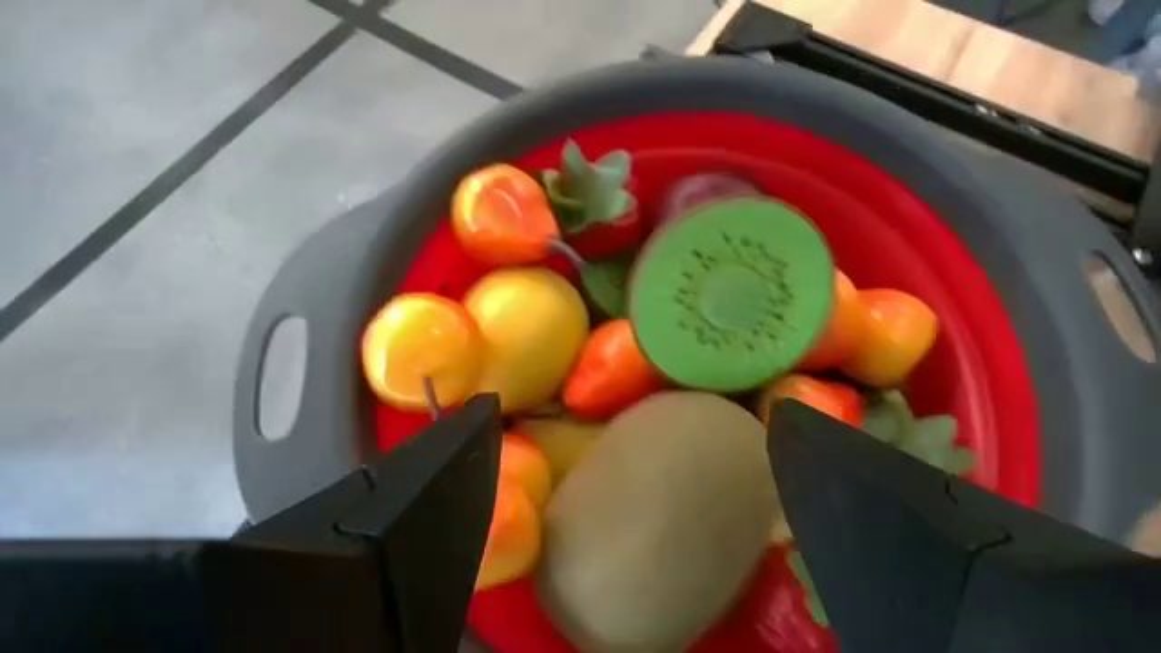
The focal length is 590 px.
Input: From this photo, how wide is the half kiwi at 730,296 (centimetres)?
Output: 5.1
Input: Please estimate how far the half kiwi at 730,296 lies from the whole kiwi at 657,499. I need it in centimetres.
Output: 5.1
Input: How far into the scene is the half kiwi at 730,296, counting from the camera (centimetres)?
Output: 14.3
